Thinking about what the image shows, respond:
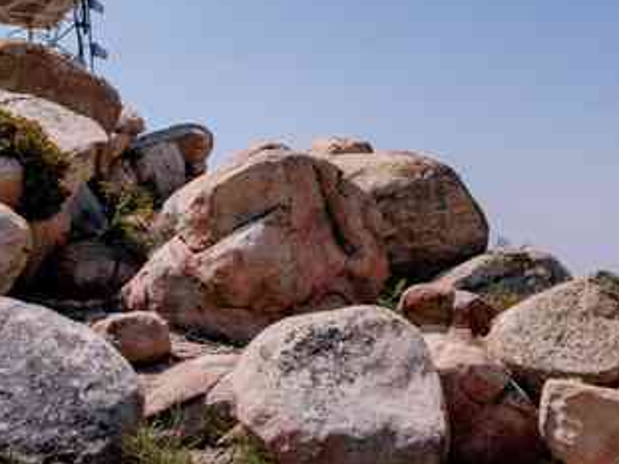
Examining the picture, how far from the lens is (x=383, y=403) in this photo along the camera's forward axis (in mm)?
9370

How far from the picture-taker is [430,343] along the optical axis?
436 inches

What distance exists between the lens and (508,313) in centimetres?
1158

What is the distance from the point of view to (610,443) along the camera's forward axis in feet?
30.1

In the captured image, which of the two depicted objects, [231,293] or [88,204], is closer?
[231,293]

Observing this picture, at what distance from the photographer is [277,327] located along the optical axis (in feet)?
34.1

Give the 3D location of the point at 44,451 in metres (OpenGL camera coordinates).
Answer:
(-2.79, -2.30, -9.18)

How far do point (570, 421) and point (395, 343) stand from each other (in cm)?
204

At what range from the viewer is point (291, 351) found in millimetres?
9889

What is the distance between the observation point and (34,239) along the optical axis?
15.7 m

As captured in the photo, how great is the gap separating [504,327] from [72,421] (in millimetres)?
5514

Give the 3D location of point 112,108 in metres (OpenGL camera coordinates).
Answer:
(-5.03, 3.16, -21.75)

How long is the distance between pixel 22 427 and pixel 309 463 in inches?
121

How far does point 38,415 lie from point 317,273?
21.7 feet

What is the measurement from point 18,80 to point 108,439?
1295 cm

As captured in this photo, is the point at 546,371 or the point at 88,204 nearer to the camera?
the point at 546,371

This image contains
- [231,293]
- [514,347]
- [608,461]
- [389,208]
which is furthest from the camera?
[389,208]

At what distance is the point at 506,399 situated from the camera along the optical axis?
33.6 feet

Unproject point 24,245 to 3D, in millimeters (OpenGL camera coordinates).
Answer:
(-4373, -206, -13204)

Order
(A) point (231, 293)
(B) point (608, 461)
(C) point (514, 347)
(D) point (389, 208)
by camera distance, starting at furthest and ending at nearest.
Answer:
(D) point (389, 208), (A) point (231, 293), (C) point (514, 347), (B) point (608, 461)

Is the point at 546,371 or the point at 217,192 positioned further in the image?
the point at 217,192

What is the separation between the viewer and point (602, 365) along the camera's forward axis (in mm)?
10604

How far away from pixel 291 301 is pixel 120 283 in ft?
13.1
